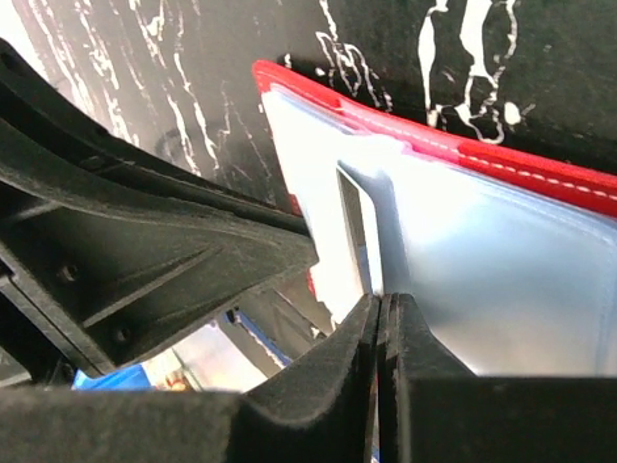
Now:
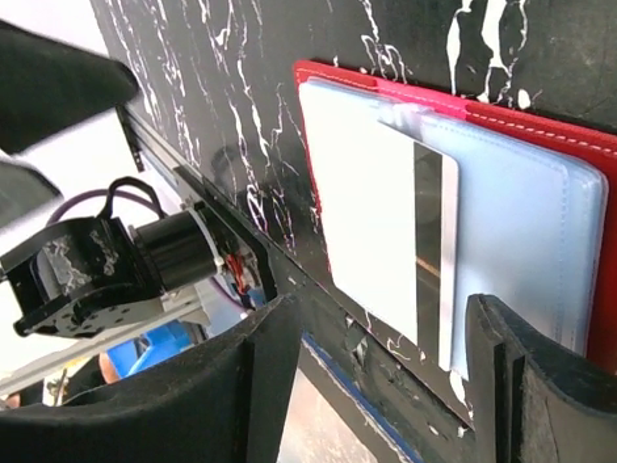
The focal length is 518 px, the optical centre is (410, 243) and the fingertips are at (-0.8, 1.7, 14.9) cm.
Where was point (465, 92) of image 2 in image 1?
[441, 102]
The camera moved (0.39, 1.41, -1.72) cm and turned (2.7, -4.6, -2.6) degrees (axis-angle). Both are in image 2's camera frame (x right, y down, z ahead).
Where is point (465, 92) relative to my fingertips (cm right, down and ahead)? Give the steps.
In image 1: (441, 102)
Lens distortion: small
With the camera's turn undone = (441, 102) rotated by (-2.7, 4.6, 2.6) degrees = (488, 129)
Disparity in y = 129 - 92 = 37 px
Pixels from centre = 129 - 243 = -114 px
Depth = (focal length * move down - pixels from centre * move ahead) / disparity = (518 * 1.41 - (-114) * (-1.72)) / 37 = (730.38 - 196.08) / 37 = 534.3 / 37 = 14.4 cm
Right of the camera = (x - centre x) * depth / focal length = (465 - 410) * 14.4 / 518 = 1.5 cm
Down from the camera = (y - centre y) * depth / focal length = (92 - 243) * 14.4 / 518 = -4.2 cm
Offset = (right, down, depth) - fingertips = (1.5, -4.2, 14.4) - (-0.8, 1.7, 14.9) = (2.3, -5.9, -0.5) cm
Between the fingers? no
